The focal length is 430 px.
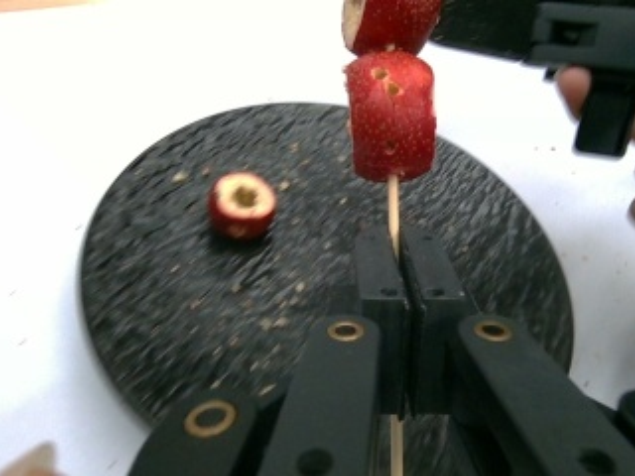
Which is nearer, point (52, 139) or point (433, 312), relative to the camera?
point (433, 312)

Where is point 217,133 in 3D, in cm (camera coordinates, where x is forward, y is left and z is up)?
(23.1, 5.2, 5.5)

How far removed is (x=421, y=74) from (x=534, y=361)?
0.199 ft

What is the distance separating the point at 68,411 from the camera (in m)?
0.153

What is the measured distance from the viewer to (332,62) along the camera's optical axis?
340mm

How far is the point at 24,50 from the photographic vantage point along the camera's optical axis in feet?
0.944

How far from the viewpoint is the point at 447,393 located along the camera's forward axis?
0.252ft

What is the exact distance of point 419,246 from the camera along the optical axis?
0.095 metres

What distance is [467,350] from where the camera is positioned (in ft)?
0.213

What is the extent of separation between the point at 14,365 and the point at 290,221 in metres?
0.120

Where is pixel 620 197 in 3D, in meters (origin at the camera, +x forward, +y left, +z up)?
(0.280, -0.209, 0.028)

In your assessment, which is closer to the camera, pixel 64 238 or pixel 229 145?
pixel 64 238

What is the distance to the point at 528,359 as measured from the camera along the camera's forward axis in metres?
0.061

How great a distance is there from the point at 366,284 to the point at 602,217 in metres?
0.253

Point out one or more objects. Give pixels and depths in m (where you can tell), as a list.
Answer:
- thin wooden skewer (391, 203)
- black round plate (175, 298): 0.169 m

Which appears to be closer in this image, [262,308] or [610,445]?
[610,445]

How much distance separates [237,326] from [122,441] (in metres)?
0.052

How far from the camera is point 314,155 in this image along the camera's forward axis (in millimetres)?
240
